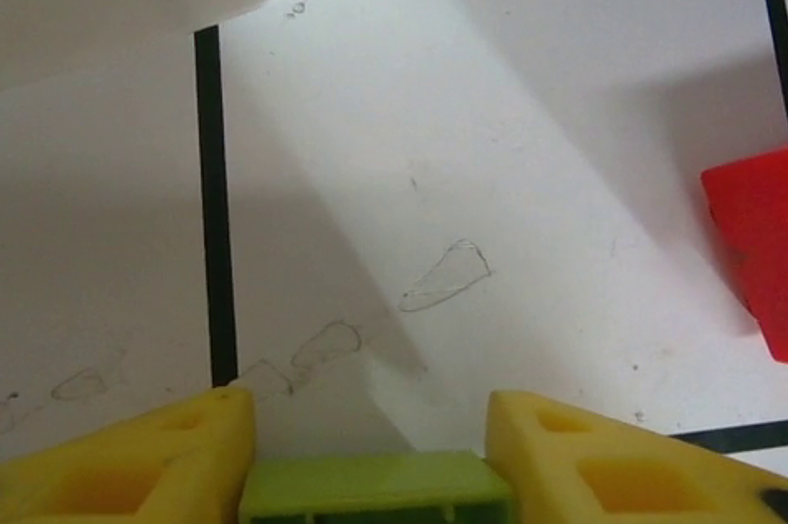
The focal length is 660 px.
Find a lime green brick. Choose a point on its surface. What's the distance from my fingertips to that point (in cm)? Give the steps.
Where the fingertips would meet: at (370, 421), depth ≈ 9.4 cm
Lime green brick: at (420, 514), depth ≈ 7.6 cm
Ahead = object depth − fingertip depth = 7.6 − 9.4 = -1.8 cm
Right of the fingertips ≈ 0.6 cm
Down from the fingertips ≈ 0.4 cm
Straight-line distance = √(ahead² + right² + down²) = √((-1.8)² + 0.6² + 0.4²) = 1.9 cm
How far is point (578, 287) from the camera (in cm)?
10.4
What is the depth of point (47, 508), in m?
0.064
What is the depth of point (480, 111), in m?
0.106
